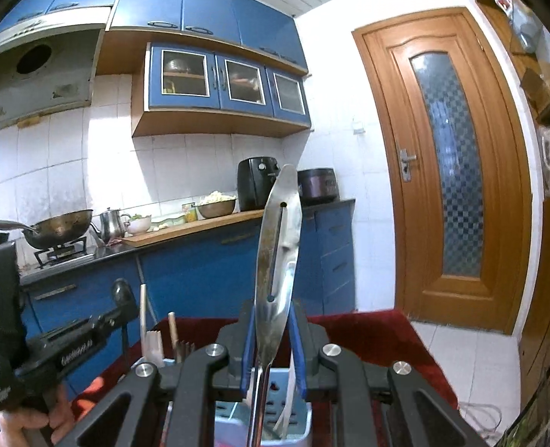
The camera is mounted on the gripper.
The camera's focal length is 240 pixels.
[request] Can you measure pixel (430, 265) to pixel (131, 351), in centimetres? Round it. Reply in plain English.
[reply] The distance separating pixel (430, 265) and pixel (131, 351) is roughly 142 centimetres.
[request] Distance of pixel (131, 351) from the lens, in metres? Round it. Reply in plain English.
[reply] From where the picture was taken, pixel (131, 351) is about 0.37 metres away.
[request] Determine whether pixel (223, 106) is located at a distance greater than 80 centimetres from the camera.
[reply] Yes.
